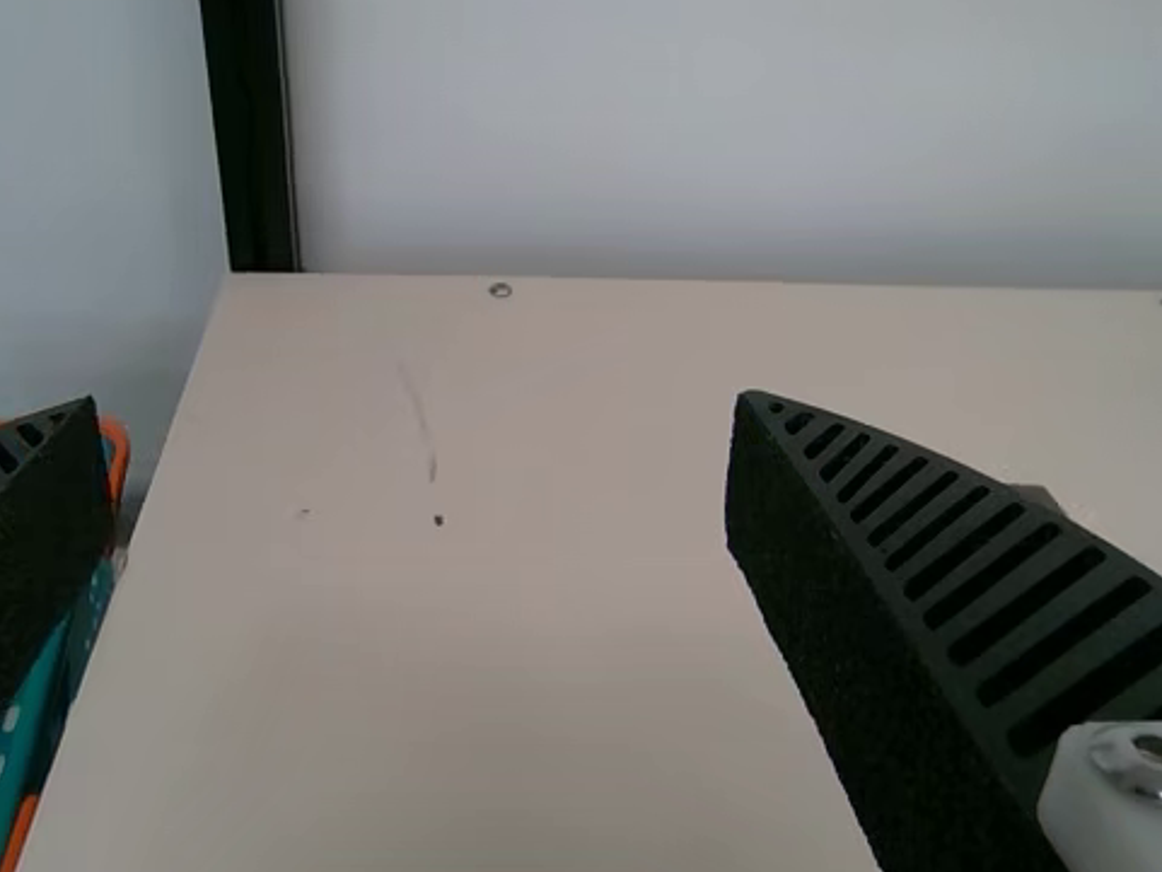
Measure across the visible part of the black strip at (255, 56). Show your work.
Physical span ≈ 4.0 cm
Edges: (210, 62), (282, 54)
Apparent span = √((282 - 210)² + (62 - 54)²) = 72 px
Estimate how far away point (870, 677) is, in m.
0.090
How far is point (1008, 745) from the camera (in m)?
0.071
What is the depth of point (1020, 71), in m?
0.574
